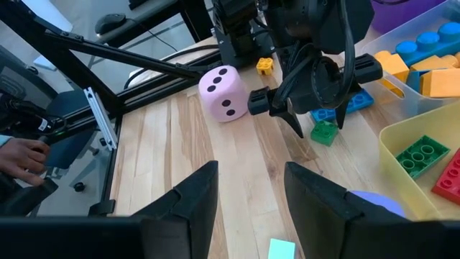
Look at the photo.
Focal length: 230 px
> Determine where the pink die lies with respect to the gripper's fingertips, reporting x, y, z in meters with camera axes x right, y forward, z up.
-0.022, 0.306, 0.083
